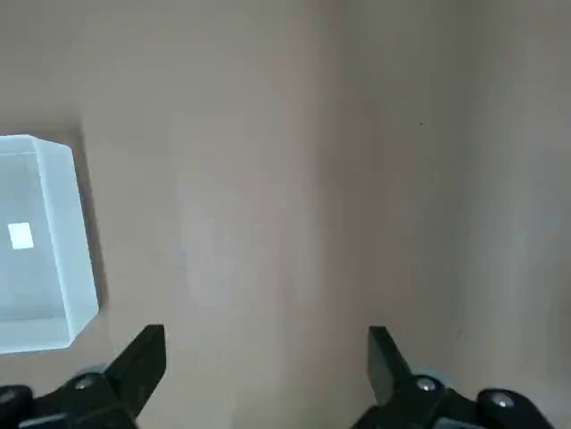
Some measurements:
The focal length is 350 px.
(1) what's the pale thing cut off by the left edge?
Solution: an open bin
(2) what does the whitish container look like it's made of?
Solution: plastic
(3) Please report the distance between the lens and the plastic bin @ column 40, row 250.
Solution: 23.8 inches from the camera.
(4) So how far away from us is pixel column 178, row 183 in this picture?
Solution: The camera is 23.5 inches from pixel column 178, row 183.
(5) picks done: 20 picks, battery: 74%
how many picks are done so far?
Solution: 20 picks are done so far.
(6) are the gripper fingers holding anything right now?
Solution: no, they're empty
